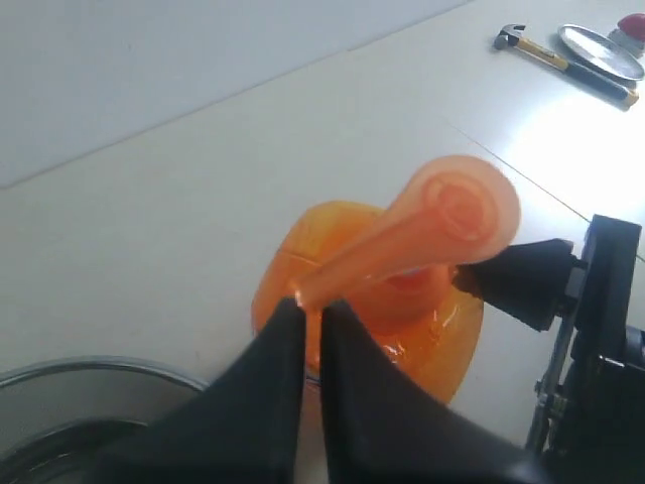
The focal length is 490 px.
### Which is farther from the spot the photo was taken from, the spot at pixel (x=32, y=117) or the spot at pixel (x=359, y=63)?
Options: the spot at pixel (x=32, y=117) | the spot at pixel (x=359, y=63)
the spot at pixel (x=359, y=63)

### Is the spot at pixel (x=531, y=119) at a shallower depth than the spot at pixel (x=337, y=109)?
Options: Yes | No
No

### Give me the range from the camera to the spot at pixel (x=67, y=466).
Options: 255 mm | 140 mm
255 mm

